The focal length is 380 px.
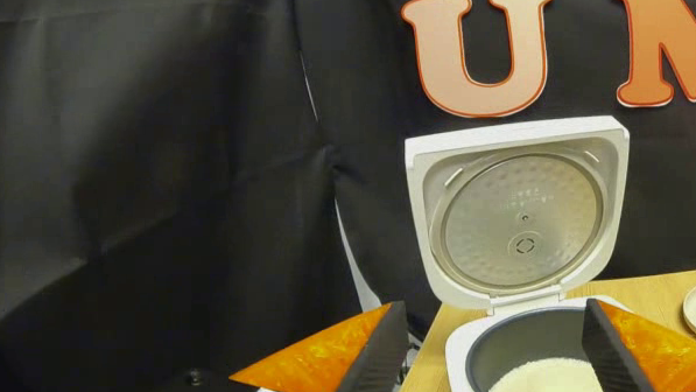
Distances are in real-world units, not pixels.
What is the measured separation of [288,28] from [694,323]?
3.620ft

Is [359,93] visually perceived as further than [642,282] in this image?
Yes

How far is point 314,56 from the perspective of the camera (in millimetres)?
879

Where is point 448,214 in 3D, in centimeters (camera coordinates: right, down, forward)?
(10.2, 2.2, 37.1)

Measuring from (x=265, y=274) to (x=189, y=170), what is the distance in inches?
11.63

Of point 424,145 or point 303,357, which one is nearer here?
point 303,357

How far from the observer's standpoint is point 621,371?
0.08 meters

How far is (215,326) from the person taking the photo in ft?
2.19

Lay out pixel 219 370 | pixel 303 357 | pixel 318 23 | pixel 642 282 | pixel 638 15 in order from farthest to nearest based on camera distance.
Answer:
1. pixel 318 23
2. pixel 219 370
3. pixel 642 282
4. pixel 638 15
5. pixel 303 357

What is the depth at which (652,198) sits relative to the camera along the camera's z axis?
530 mm

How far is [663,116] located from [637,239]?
0.29 metres

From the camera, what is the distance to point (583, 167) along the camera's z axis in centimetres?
30.9

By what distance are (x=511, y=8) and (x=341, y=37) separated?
41.5 centimetres

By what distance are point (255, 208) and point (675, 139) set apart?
84.8 centimetres

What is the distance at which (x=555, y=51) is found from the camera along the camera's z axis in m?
0.55

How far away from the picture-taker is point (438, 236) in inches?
15.13

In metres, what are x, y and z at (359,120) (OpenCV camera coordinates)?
(0.024, -0.204, 0.893)

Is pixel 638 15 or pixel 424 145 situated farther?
pixel 638 15

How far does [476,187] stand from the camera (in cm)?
35.0

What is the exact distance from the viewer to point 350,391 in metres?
0.10

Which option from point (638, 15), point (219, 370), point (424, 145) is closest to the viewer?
point (424, 145)

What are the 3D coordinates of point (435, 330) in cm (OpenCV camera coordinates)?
(14.2, 28.4, 63.8)

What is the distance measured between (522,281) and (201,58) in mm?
688
